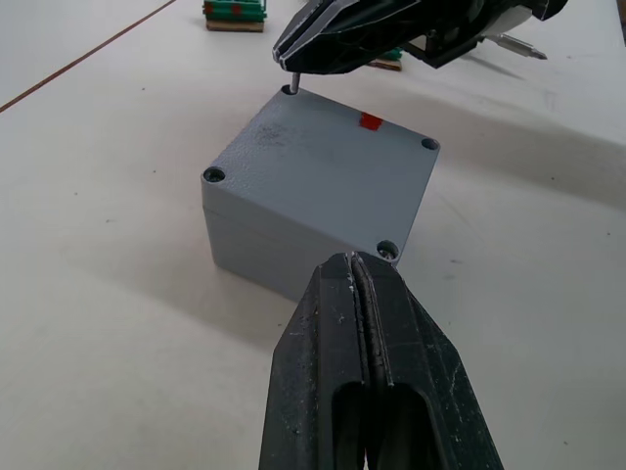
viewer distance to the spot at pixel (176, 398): 142 mm.
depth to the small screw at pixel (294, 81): 170 mm.
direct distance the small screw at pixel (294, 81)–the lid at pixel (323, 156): 43 mm.
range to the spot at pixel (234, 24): 296 mm.
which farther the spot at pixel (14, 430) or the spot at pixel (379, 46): The spot at pixel (379, 46).
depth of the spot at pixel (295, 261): 150 mm.
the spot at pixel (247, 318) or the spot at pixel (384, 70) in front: The spot at pixel (247, 318).
